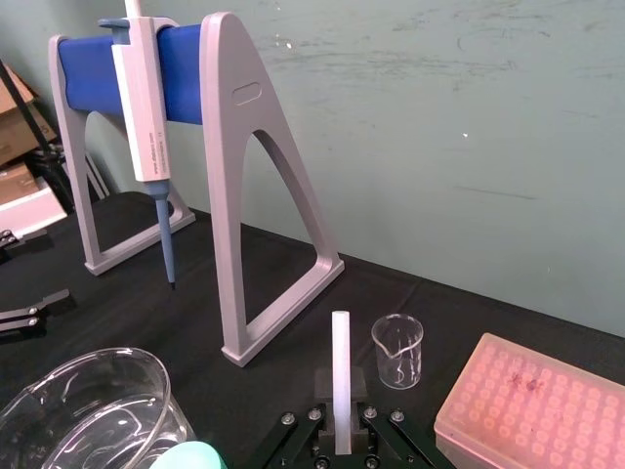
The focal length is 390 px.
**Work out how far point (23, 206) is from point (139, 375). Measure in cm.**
It comes to 151.1 cm.

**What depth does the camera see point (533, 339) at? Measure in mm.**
Roughly 328 mm.

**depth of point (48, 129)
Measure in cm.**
I'd estimate 150.7 cm.

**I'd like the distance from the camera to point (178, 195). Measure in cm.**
Maybe 58.0 cm.

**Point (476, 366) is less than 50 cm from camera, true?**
yes

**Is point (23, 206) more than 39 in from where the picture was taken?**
yes

